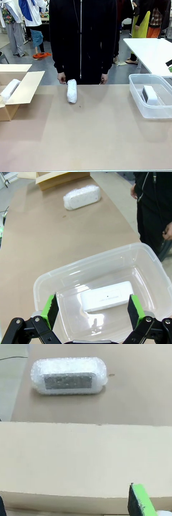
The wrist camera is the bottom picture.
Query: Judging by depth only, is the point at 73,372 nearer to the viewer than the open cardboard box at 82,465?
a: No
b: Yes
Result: a
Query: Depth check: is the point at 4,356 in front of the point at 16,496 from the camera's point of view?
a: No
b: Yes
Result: a
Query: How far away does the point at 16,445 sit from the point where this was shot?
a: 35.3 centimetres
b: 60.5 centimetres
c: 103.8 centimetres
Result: a
